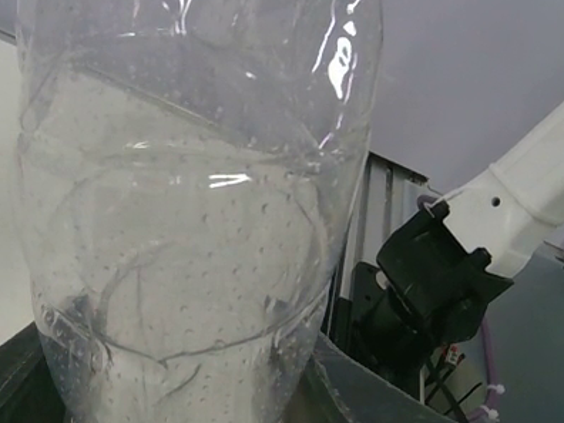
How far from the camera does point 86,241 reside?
0.09 m

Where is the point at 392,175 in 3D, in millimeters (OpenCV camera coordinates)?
(135, -44, 797)

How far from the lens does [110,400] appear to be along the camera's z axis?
0.09 m

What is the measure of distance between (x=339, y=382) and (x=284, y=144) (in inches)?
1.47

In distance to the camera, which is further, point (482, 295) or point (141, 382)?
point (482, 295)

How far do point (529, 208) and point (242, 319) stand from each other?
380mm

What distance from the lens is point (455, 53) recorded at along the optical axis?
70.7cm

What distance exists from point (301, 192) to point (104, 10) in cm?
3.9

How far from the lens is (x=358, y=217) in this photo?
0.70 meters

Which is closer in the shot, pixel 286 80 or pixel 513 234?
pixel 286 80

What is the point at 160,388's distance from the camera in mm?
92

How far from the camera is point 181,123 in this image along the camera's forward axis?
9.1 centimetres

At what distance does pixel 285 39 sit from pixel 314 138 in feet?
0.05

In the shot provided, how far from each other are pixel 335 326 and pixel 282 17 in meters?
0.48

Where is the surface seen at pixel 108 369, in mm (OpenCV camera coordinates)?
(-26, 24, 91)

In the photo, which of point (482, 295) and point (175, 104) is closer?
point (175, 104)

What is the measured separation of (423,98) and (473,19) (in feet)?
0.33

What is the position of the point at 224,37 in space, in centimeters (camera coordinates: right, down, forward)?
(-0.9, -2.5, 9.2)

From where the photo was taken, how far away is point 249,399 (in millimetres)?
98

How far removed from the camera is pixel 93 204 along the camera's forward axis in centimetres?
8.9

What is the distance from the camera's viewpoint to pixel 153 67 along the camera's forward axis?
0.09m
